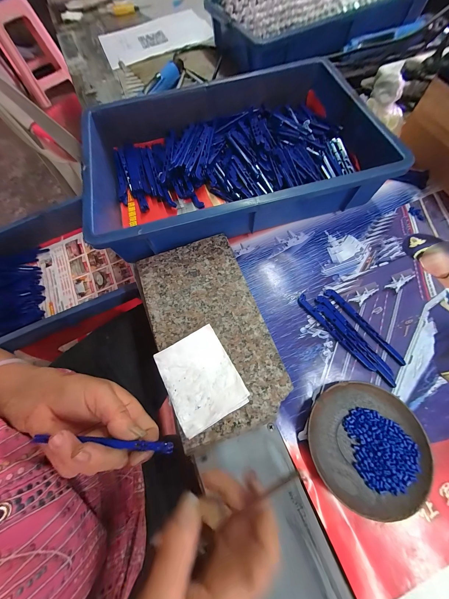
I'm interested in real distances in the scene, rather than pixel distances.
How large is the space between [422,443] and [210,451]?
21.7 centimetres

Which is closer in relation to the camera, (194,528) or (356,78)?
(194,528)

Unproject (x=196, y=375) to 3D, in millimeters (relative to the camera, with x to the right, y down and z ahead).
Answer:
(-32, 86, 238)

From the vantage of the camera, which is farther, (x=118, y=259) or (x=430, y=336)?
(x=118, y=259)

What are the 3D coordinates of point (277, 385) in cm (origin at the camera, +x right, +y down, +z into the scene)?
(5.8, 9.5, 23.0)

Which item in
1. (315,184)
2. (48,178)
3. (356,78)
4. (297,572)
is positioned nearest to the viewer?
(297,572)

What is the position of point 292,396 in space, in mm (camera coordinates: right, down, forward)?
(79, 113, 246)

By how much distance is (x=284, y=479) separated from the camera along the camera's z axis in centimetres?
21.1

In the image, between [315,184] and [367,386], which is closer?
[367,386]

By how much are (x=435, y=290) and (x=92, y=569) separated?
0.509 meters

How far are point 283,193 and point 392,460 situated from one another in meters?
0.311

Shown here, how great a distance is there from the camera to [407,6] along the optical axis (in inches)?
17.61

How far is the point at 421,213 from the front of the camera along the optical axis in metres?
0.328

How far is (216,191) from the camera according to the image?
36.5 cm

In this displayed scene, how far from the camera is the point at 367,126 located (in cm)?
31.9

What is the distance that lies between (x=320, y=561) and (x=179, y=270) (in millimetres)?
330

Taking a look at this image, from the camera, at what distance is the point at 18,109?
2.570 feet

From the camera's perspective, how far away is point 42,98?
1740 mm

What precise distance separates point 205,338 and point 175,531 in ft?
0.500

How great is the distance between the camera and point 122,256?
0.293 meters

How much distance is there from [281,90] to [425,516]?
0.633 metres

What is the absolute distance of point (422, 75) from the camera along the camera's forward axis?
0.391 metres

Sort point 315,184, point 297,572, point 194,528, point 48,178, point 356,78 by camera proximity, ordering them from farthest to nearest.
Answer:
point 48,178, point 356,78, point 315,184, point 297,572, point 194,528
